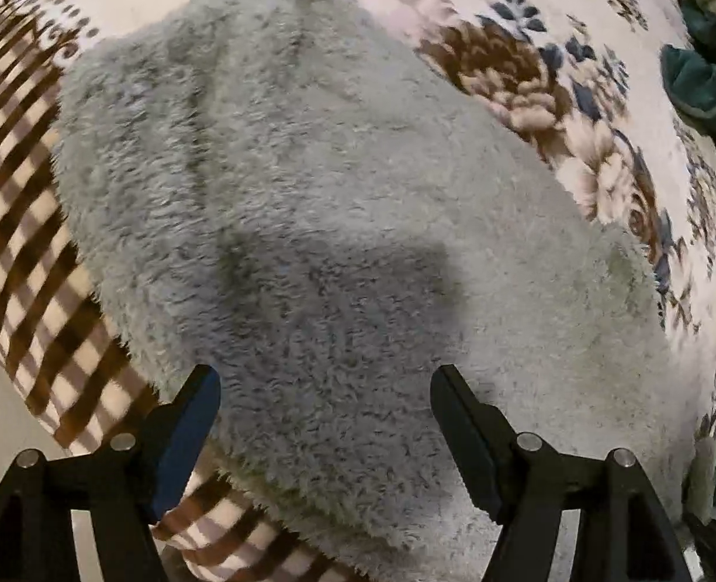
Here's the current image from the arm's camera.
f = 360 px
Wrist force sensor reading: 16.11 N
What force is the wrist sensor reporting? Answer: The wrist sensor is reporting a force of 16.11 N.
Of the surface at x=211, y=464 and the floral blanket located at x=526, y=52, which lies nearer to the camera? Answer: surface at x=211, y=464
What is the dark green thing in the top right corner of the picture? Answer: A bunched-up piece of dark green fabric
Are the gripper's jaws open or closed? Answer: The gripper's jaws are open.
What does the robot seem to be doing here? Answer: It seems to be getting ready to handle or fold a fuzzy grey cloth.
